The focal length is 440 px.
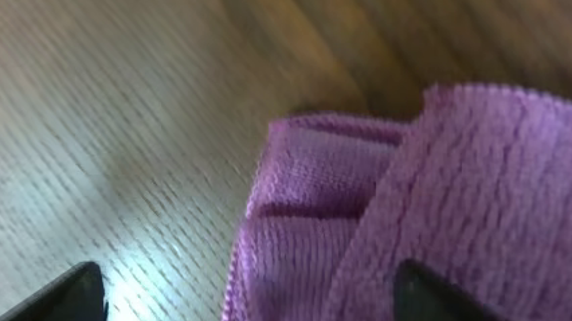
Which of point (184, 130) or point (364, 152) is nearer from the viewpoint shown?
point (364, 152)

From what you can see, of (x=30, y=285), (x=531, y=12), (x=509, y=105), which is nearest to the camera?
(x=509, y=105)

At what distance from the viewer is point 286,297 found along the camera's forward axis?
0.116 m

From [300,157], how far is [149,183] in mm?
60

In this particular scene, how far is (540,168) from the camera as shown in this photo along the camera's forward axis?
113 mm

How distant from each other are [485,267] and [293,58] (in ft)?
0.264

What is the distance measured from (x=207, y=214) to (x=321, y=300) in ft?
0.172

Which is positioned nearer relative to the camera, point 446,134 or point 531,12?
point 446,134

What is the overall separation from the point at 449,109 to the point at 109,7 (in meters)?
0.116

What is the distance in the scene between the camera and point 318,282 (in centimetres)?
11.5

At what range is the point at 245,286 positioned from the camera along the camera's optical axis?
0.119m

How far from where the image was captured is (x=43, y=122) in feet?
0.498

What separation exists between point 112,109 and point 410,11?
0.105 m

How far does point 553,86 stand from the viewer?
0.136 metres

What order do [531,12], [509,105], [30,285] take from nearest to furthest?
[509,105] < [531,12] < [30,285]

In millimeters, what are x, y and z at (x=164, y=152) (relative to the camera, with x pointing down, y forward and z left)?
(-3, 149, 42)

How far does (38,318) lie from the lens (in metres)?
0.067

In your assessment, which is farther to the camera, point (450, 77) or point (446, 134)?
point (450, 77)

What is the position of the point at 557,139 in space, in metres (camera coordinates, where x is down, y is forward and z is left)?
(-0.006, 0.114, -0.067)

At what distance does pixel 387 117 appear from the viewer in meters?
0.141

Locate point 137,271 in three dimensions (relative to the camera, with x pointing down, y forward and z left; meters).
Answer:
(0.040, 0.153, 0.053)

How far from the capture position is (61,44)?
0.488ft

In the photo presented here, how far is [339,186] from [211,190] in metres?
0.049
